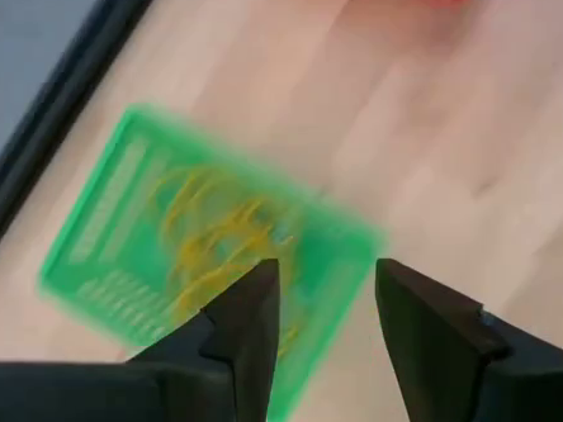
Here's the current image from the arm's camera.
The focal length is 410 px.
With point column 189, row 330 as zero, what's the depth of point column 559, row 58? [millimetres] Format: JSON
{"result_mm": 181}
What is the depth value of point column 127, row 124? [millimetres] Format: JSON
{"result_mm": 217}
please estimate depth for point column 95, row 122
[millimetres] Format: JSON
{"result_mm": 281}
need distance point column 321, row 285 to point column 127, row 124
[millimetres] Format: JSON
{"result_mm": 145}
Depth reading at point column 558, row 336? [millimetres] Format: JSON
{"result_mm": 242}
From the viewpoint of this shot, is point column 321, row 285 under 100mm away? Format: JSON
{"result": false}
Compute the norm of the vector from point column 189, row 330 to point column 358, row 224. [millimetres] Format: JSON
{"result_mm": 200}
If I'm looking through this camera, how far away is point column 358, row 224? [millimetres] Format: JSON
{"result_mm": 258}
